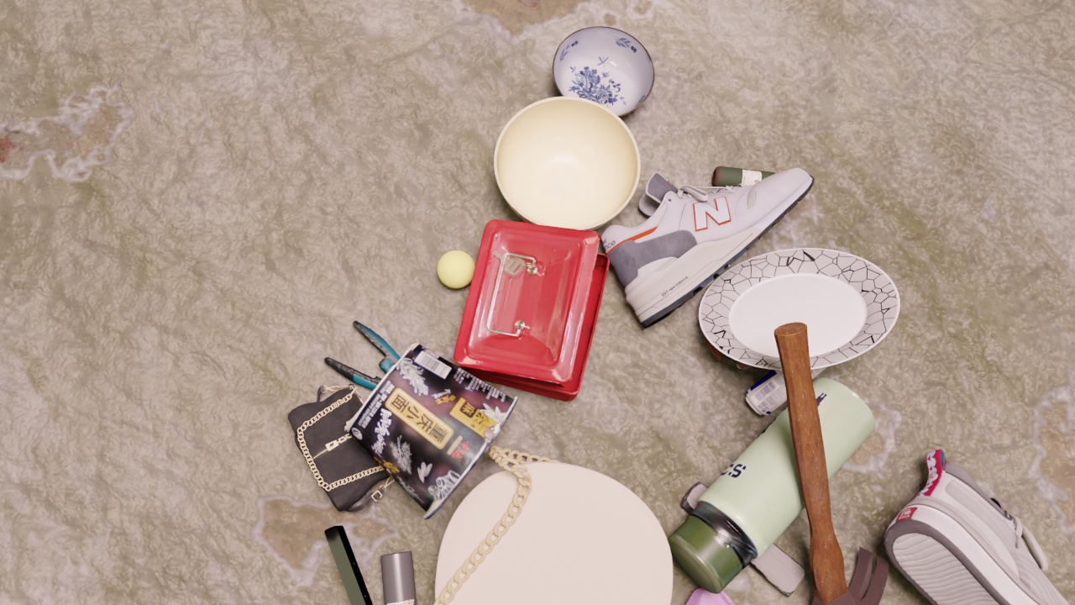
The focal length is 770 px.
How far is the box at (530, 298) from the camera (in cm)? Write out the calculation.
Edge pixels: (557, 227), (516, 389)
Physical size across the line of sight: about 16.9 cm
Apparent size = sqrt((557 - 516)^2 + (389 - 227)^2) = 167 px
Distance = focal length * physical size / apparent size = 770 * 16.9 / 167 = 77.9 cm
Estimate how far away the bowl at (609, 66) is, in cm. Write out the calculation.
Edge pixels: (552, 71), (654, 71)
Physical size across the line of sight: about 11.5 cm
Apparent size = 654 - 552 = 102 px
Distance = focal length * physical size / apparent size = 770 * 11.5 / 102 = 86.8 cm
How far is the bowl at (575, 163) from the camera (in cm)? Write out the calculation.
Edge pixels: (492, 163), (640, 163)
Physical size across the line of sight: about 15.8 cm
Apparent size = 640 - 492 = 148 px
Distance = focal length * physical size / apparent size = 770 * 15.8 / 148 = 82.2 cm
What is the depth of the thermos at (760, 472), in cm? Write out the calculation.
Edge pixels: (677, 565), (864, 401)
Physical size across the line of sight: about 23.8 cm
Apparent size = sqrt((864 - 677)^2 + (565 - 401)^2) = 249 px
Distance = focal length * physical size / apparent size = 770 * 23.8 / 249 = 73.6 cm
